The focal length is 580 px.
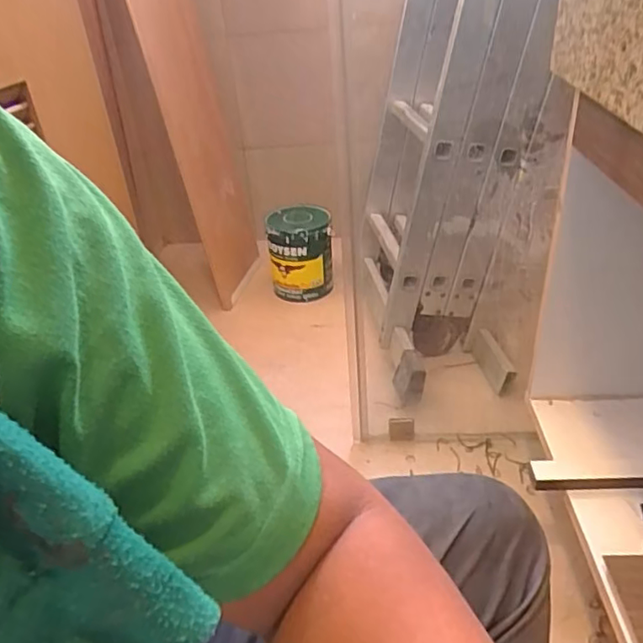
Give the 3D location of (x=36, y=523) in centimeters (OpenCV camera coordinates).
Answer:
(-7.7, 5.5, 15.8)

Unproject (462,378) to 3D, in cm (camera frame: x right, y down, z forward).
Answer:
(30.6, 12.3, 126.7)

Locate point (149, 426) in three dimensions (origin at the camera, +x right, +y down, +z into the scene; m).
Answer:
(-0.062, 0.038, 0.211)

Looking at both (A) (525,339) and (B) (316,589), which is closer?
(B) (316,589)

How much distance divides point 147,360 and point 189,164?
128.1cm

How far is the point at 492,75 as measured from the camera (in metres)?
0.773

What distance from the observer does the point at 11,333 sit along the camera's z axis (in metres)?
0.174

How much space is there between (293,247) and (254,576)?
1.314 metres

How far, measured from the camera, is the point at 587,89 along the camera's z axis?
23.86 inches

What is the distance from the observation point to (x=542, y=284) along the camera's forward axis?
3.033 feet

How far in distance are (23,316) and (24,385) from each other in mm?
21

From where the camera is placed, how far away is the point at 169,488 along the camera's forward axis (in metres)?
0.213

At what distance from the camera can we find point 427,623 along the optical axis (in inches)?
8.65

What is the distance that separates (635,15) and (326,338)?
1.073 meters

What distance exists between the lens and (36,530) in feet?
0.523

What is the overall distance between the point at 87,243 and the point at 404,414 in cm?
99.2

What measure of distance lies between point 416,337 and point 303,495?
3.690 ft

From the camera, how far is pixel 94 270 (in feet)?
0.677

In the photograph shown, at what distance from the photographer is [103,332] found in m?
0.202

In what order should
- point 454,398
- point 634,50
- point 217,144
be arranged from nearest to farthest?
point 634,50 < point 454,398 < point 217,144

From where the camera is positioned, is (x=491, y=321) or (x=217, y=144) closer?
(x=491, y=321)

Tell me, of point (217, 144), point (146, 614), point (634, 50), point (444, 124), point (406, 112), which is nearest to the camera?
point (146, 614)

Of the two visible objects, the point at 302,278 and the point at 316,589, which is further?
the point at 302,278
